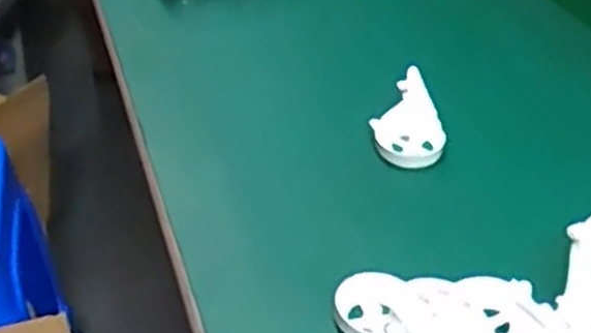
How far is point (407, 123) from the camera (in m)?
0.564
